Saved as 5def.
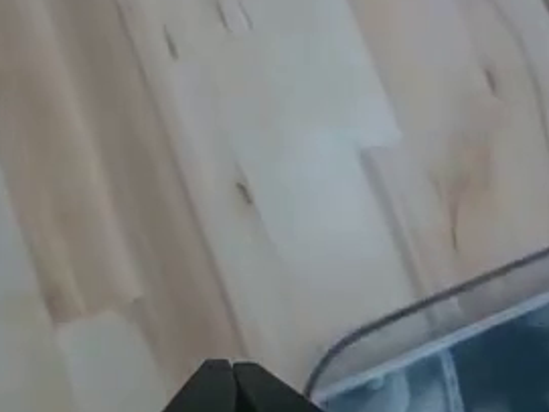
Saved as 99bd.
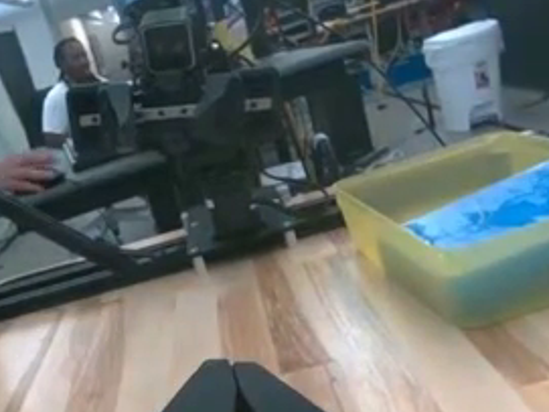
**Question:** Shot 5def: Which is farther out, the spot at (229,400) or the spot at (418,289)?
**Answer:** spot at (418,289)

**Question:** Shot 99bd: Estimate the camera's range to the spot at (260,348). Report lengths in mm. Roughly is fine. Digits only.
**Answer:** 531

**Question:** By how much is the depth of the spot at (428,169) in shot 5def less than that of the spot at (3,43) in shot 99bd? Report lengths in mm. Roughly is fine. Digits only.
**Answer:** 4277

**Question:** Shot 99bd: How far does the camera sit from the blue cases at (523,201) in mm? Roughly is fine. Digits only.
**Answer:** 557

